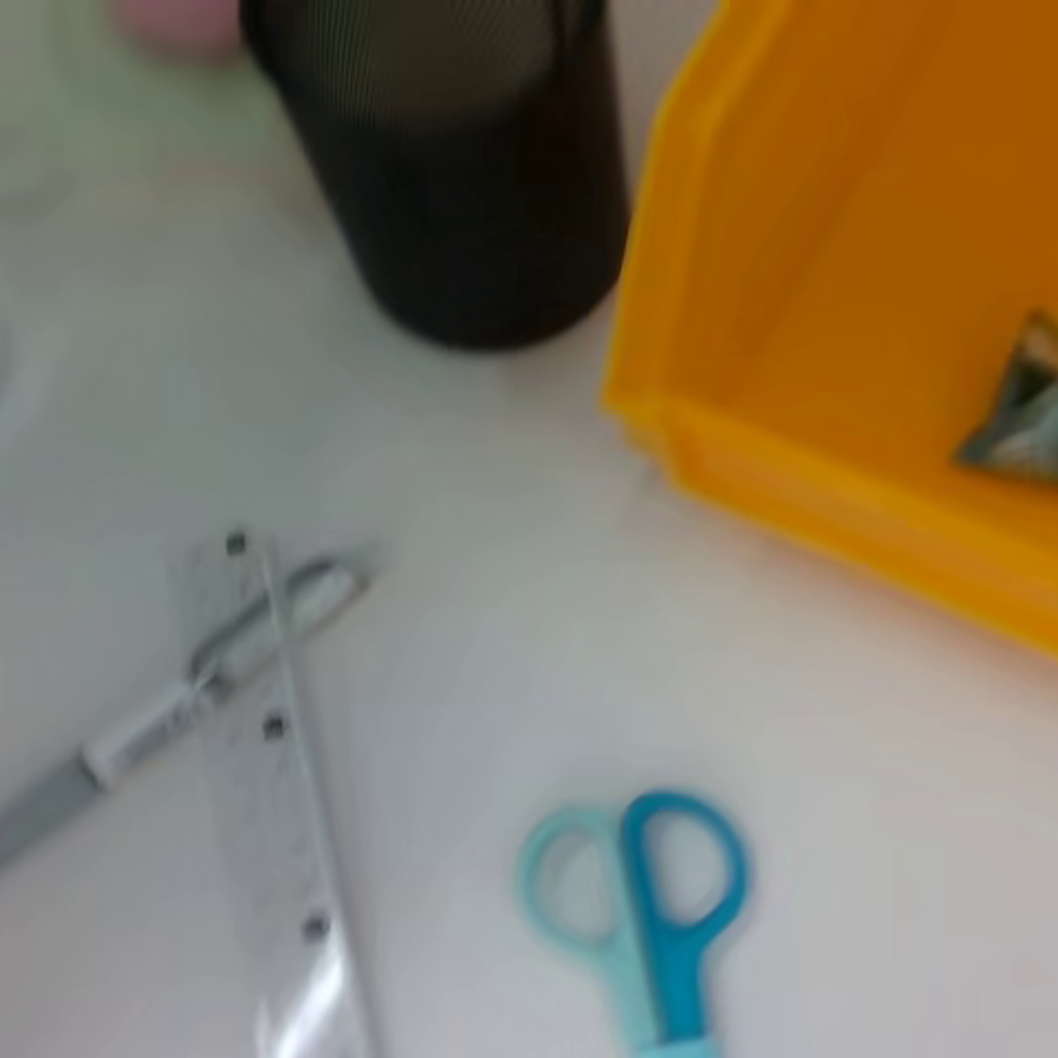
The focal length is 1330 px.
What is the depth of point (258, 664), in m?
0.340
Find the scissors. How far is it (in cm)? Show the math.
Location: (651, 953)
Endpoints: (534, 924), (730, 924)
Size in the image = 730 - 534 = 196 px
Physical size: about 4.4 cm
Depth = focal length * physical size / size in the image = 1330 * 4.4 / 196 = 29.9 cm
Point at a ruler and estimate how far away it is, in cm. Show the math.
Location: (258, 739)
Endpoints: (214, 811), (323, 790)
Size in the image = sqrt((323 - 214)^2 + (811 - 790)^2) = 111 px
Physical size: about 2.8 cm
Depth = focal length * physical size / size in the image = 1330 * 2.8 / 111 = 33.5 cm
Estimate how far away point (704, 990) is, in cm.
29.9
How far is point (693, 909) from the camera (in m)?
0.306
